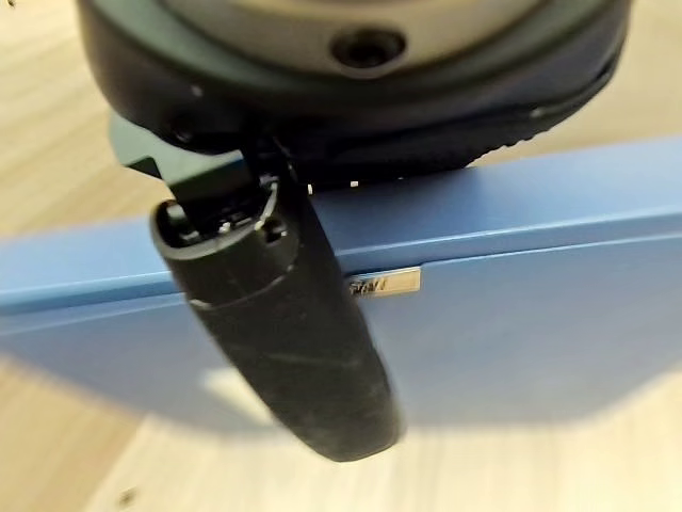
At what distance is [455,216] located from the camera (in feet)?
0.263

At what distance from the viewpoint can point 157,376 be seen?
4.99 inches

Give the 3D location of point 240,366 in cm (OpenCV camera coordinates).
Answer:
(-2.4, 2.4, 7.9)

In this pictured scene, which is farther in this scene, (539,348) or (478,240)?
(539,348)

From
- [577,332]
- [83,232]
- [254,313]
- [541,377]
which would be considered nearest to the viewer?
[254,313]

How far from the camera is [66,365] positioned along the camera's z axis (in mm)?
117

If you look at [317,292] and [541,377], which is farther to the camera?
[541,377]

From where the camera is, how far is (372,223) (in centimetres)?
8.3

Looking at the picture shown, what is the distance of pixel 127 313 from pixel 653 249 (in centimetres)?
14.5

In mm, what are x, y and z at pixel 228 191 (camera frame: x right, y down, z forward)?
(-20, -14, 58)

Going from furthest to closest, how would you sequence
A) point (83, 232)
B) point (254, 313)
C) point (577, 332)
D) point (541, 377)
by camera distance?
point (541, 377), point (577, 332), point (83, 232), point (254, 313)

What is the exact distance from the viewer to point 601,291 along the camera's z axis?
10.1 cm

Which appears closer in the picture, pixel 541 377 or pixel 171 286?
pixel 171 286

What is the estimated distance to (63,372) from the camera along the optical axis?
4.77 inches

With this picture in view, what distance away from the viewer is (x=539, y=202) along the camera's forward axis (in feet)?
0.262

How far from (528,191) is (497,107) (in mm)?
34

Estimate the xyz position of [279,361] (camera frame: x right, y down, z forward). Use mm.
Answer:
(-14, 22, 75)

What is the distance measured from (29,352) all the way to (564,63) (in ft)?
0.536

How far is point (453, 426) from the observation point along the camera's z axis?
19.9 centimetres

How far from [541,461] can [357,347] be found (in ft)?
0.691

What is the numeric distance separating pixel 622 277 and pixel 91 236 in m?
0.155

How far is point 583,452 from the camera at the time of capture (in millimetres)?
210

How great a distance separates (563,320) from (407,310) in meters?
0.063
